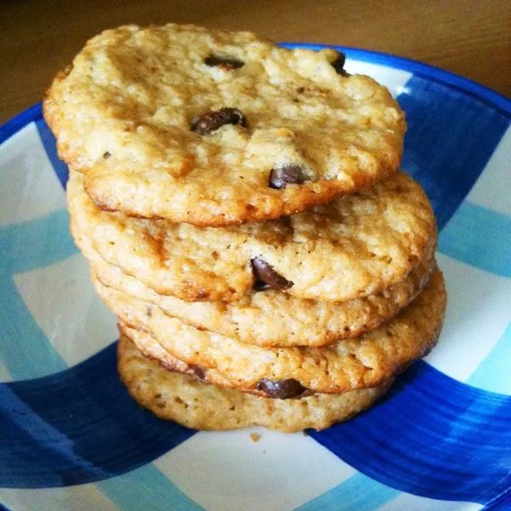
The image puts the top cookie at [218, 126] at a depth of 0.201 meters.
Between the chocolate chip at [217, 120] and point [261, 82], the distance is 0.025 meters.
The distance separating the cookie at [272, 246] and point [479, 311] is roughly 0.074 meters.
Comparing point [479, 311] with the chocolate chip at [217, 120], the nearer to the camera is the chocolate chip at [217, 120].
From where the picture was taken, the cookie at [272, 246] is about 0.197 meters away.
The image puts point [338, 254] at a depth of 0.199 meters.
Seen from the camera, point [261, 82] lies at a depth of 0.222 meters.
